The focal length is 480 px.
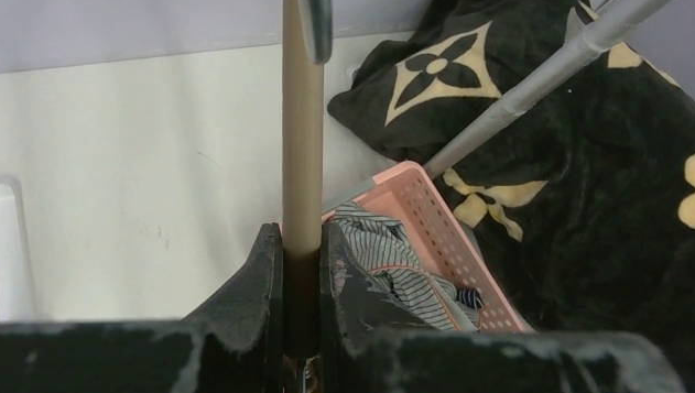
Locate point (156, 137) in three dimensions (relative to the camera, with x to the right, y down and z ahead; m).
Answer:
(-0.243, -0.076, 0.586)

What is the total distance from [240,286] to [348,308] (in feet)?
0.076

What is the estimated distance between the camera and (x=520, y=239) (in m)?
0.592

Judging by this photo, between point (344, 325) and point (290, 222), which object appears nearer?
point (344, 325)

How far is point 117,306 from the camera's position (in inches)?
20.39

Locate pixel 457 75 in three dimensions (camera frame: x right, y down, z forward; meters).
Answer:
(0.124, -0.138, 0.543)

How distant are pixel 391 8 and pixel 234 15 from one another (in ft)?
0.764

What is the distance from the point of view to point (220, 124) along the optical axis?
0.616 meters

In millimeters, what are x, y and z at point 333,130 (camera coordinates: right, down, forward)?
(-21, -92, 659)

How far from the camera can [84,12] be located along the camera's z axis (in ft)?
1.661

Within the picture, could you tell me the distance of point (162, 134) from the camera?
1.932 feet

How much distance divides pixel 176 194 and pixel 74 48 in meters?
0.222

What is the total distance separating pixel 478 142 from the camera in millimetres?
494

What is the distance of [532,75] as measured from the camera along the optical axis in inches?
15.36

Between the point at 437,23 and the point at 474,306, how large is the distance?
374 millimetres

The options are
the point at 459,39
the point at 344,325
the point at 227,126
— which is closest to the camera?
the point at 344,325

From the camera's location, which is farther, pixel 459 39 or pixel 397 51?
pixel 397 51

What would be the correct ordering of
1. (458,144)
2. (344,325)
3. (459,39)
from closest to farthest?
(344,325) < (458,144) < (459,39)

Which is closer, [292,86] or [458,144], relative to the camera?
[292,86]

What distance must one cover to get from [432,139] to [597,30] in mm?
252

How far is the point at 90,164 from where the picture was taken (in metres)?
0.553

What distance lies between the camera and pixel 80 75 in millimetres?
579

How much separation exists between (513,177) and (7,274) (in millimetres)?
557
